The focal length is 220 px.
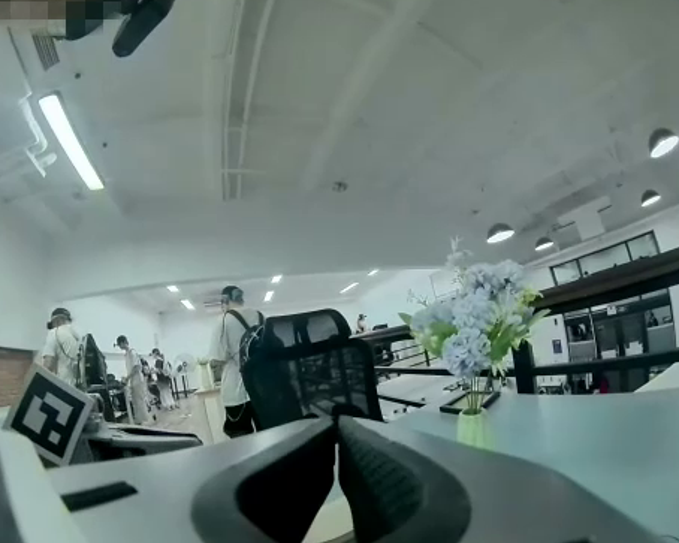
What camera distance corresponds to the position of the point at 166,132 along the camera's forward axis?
1924 millimetres

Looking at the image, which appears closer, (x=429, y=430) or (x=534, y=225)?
(x=429, y=430)

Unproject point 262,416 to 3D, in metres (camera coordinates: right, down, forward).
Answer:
(-0.264, 0.485, 0.641)

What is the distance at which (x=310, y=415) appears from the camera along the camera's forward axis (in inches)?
27.02

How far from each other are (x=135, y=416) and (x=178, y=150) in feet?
14.052

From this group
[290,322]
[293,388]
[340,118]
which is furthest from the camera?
[340,118]

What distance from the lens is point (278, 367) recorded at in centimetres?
74.8

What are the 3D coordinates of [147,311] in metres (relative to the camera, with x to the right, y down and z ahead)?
(-4.237, 0.746, 4.008)

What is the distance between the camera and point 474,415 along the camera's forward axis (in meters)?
0.224

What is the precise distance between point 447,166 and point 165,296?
614.3cm

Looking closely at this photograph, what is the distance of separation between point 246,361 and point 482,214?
553.8cm

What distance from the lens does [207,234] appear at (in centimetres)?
293.9

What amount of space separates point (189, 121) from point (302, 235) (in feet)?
6.908

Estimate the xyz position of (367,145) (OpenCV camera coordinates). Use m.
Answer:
(0.385, -1.766, 3.030)

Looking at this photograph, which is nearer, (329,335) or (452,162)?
(329,335)

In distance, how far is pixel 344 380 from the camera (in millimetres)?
802

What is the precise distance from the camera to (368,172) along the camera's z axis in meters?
3.519

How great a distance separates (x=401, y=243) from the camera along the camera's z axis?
410.6 cm

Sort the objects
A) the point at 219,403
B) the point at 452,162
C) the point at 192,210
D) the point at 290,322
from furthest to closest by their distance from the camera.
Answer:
the point at 452,162, the point at 192,210, the point at 219,403, the point at 290,322

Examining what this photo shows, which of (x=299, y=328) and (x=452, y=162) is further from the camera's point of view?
(x=452, y=162)

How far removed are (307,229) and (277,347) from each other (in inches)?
114.70

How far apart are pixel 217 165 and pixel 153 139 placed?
2.713ft

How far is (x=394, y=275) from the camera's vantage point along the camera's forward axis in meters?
5.182
